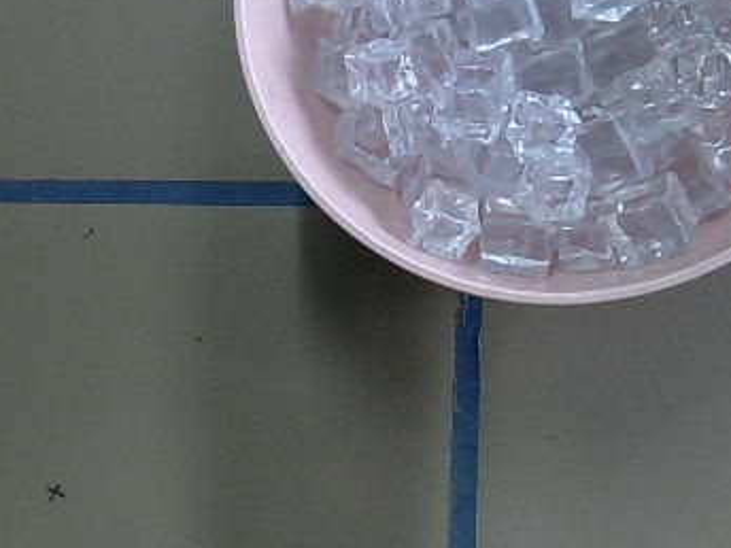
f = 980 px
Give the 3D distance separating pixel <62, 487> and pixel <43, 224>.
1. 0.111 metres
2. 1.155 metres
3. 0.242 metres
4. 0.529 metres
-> 1
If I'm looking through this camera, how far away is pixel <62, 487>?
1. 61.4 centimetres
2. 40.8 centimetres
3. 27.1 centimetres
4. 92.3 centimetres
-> 2
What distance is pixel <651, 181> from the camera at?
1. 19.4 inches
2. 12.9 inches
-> 2
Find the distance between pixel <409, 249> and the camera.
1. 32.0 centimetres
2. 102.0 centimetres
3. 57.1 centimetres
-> 1
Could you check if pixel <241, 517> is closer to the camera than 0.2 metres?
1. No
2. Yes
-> 1
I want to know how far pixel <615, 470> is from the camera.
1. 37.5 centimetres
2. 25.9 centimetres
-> 1
